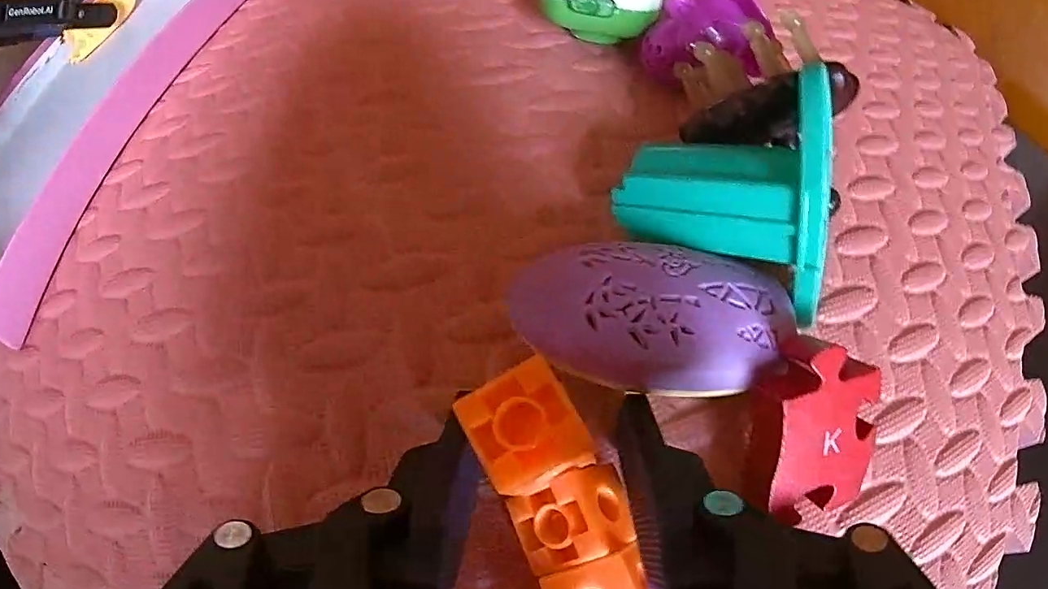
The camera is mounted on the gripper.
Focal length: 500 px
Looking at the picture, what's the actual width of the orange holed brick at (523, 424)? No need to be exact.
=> 2 cm
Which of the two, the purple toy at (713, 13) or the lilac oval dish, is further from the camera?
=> the purple toy
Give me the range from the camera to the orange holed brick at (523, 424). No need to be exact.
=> 10 cm
